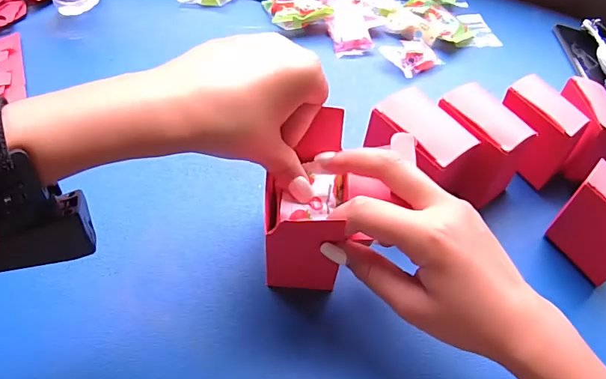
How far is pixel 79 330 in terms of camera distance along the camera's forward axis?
279 mm

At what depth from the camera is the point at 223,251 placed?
0.32 metres

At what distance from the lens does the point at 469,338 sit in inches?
8.41

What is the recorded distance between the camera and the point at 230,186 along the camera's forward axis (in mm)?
356

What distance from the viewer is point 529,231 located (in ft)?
1.15

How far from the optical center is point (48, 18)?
503 mm

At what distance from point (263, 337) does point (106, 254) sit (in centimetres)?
13.0

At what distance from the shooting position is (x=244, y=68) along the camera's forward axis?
218 mm

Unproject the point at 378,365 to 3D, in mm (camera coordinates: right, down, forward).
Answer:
(50, 112, 280)

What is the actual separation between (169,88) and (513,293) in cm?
19.3

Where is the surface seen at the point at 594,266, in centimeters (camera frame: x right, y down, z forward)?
(23.6, 5.4, 31.6)

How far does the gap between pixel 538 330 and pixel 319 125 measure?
0.18 m

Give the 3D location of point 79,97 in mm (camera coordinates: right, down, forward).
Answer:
(-94, -41, 178)

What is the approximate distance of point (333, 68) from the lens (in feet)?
1.49

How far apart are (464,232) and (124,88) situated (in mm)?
173

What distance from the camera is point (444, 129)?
30.9 centimetres

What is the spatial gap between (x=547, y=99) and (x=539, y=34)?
270 millimetres
